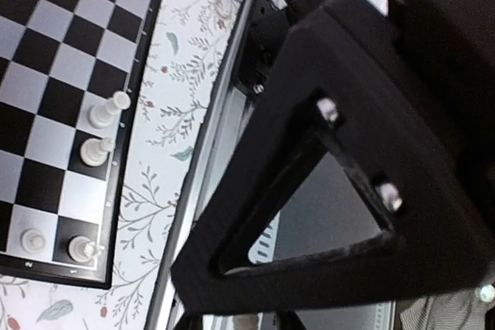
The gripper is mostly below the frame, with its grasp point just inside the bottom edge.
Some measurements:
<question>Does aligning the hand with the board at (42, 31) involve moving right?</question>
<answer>no</answer>
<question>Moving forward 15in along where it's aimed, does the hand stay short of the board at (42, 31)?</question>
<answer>no</answer>
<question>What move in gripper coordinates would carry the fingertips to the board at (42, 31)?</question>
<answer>left by 5.9in; up by 3.3in; forward by 6.5in</answer>
